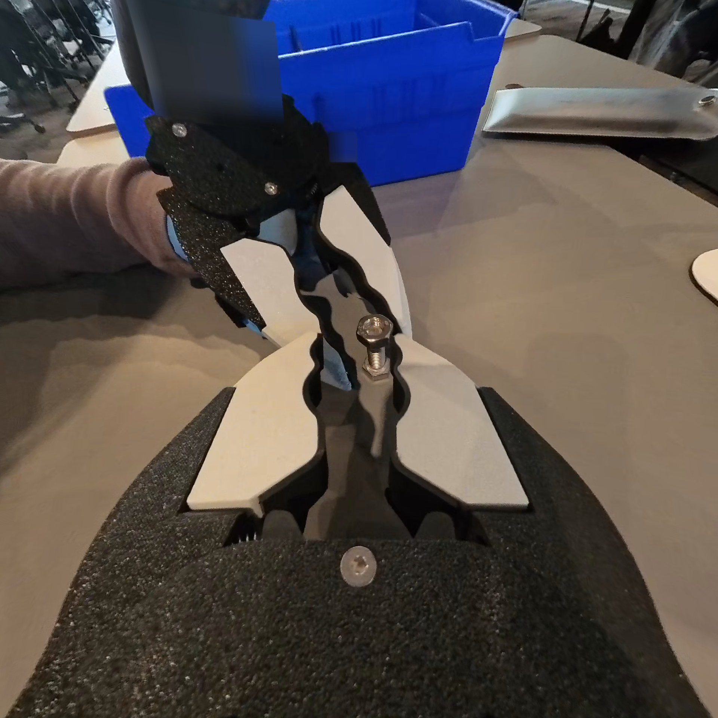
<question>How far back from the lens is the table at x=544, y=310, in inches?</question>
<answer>Close to 7.8 inches.</answer>
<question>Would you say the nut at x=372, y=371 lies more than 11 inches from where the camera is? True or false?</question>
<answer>False.</answer>
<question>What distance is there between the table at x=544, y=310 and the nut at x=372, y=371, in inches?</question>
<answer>It comes to 4.8 inches.</answer>
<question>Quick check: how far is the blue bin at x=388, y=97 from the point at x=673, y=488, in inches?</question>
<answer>Straight line: 11.8 inches.</answer>
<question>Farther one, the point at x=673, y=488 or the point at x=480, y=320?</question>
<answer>The point at x=480, y=320 is deeper.</answer>
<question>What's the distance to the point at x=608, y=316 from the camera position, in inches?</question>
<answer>Around 7.5 inches.</answer>
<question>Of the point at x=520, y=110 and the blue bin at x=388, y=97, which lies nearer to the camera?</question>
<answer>Closer: the blue bin at x=388, y=97</answer>
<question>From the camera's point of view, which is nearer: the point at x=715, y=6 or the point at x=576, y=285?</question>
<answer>That would be the point at x=576, y=285.</answer>
